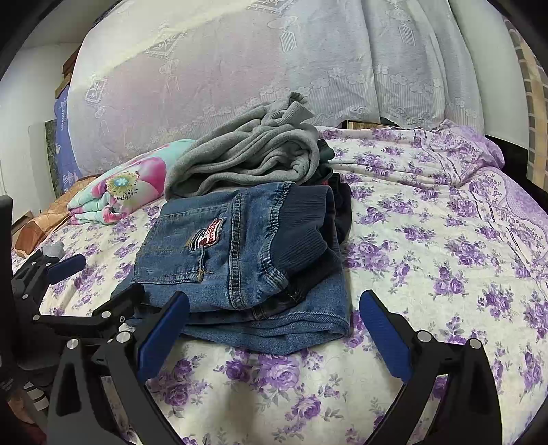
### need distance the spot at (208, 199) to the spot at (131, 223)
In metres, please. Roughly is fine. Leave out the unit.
0.28

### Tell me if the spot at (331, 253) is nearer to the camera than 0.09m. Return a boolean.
false

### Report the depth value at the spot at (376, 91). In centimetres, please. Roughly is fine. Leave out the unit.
44

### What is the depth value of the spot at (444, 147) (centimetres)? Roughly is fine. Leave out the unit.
40

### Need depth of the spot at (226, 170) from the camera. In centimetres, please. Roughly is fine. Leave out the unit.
26

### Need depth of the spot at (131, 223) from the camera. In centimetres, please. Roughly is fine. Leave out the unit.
38

